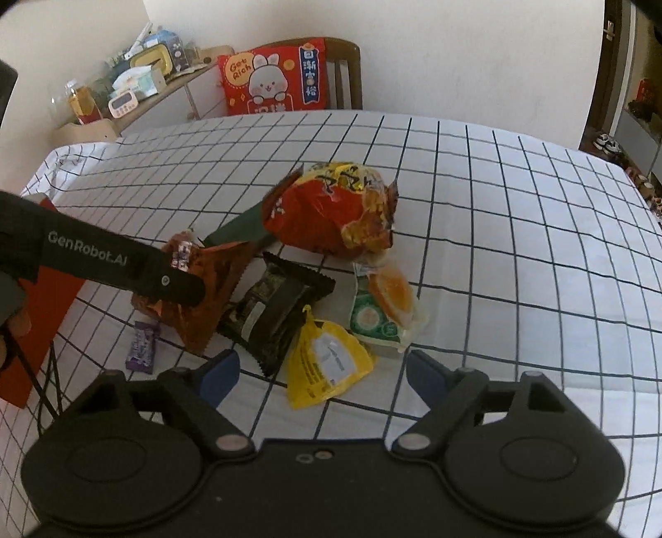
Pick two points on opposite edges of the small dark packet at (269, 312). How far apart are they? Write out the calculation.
True span ≈ 6.5 cm
Opposite edges: (245, 347), (302, 266)
Apparent span = √((302 - 245)² + (347 - 266)²) = 99 px
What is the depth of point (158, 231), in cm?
29.6
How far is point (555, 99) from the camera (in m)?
0.66
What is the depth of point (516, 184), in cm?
26.3
